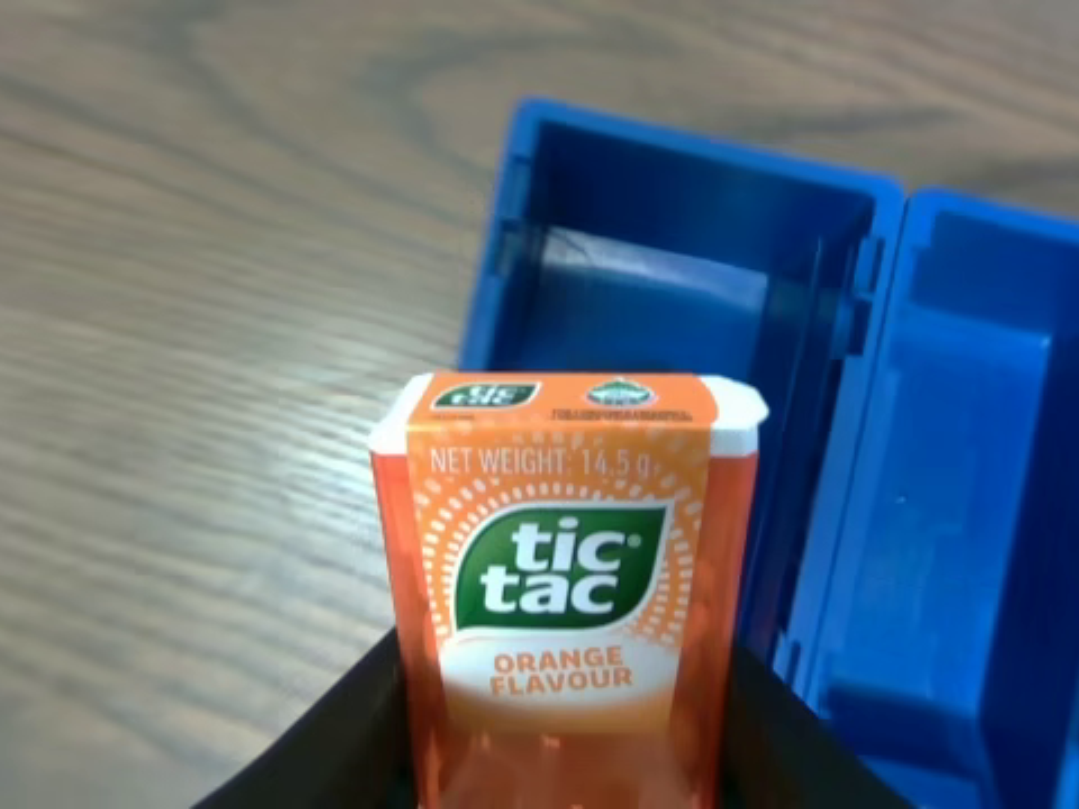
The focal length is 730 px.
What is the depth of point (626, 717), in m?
0.077
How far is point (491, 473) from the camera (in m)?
0.071
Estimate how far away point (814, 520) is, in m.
0.175
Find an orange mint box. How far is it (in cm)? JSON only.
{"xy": [563, 479], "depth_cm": 7.1}
